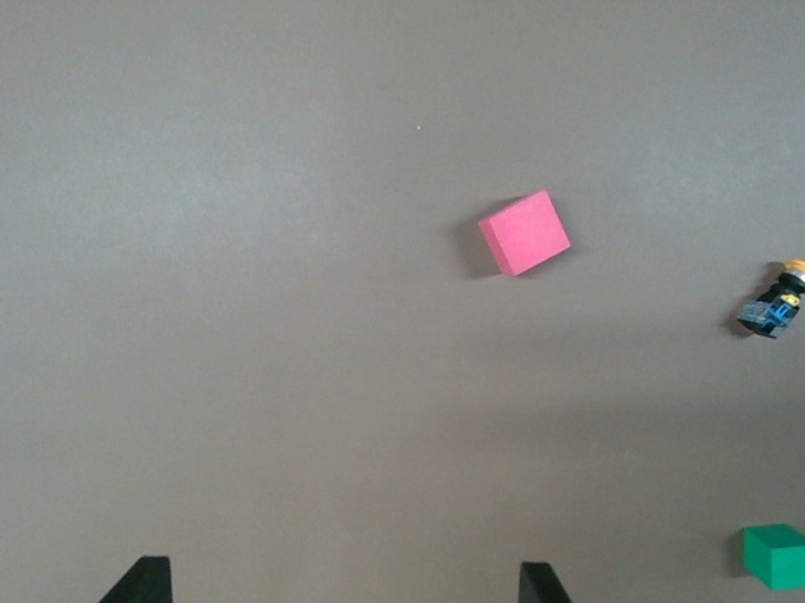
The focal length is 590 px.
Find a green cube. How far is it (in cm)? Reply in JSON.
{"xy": [781, 555], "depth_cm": 62.2}
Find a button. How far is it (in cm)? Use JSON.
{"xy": [778, 300], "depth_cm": 58.5}
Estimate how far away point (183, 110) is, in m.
0.588
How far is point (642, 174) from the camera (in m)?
0.596
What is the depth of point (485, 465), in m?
0.660
